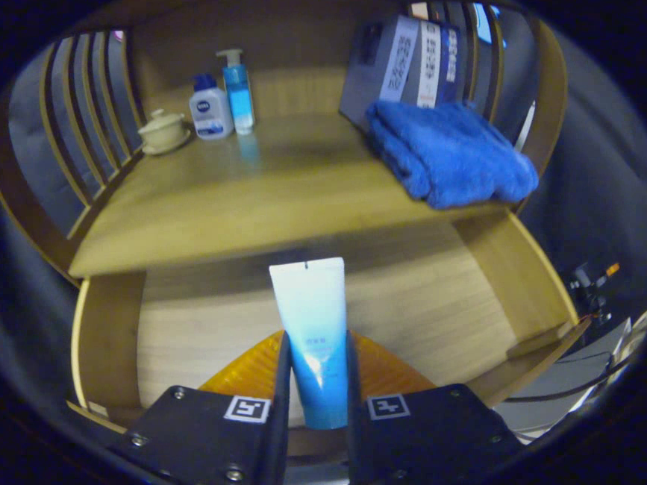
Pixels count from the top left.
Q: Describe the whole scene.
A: A gripper with black and orange fingers holds a white and blue tube in front of a wooden shelf unit with an open compartment below. On the upper surface are a cream lidded cup on a saucer, a white bottle with a dark blue cap, a blue pump bottle, a folded blue towel and a box with printed characters. Slatted wooden sides rise at the left and right, with dark fabric beyond them.
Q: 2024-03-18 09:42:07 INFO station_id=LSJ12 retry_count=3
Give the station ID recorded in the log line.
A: The station ID is LSJ12.
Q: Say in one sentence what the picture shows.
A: A gripper holds a white and blue tube in front of a wooden shelf that has toiletries, a lidded cup, a blue towel and a box on it.
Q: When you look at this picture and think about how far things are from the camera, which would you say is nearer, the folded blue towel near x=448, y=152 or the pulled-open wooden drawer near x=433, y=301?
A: the folded blue towel
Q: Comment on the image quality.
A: The picture is somewhat soft and grainy, with wide-angle distortion and dark corners.
